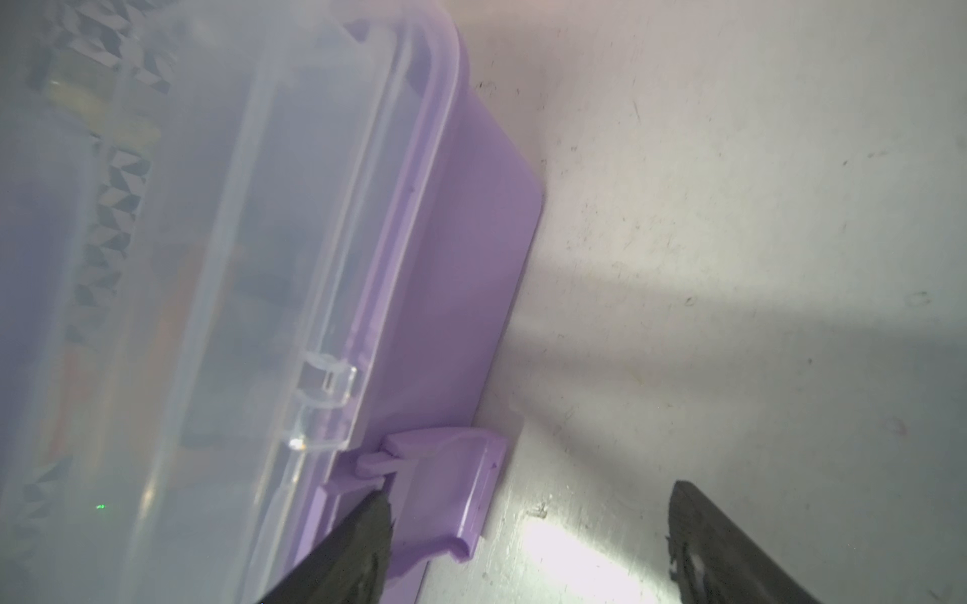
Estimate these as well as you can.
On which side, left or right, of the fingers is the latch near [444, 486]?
Left
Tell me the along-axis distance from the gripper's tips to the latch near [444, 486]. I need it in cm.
Around 1.9 centimetres
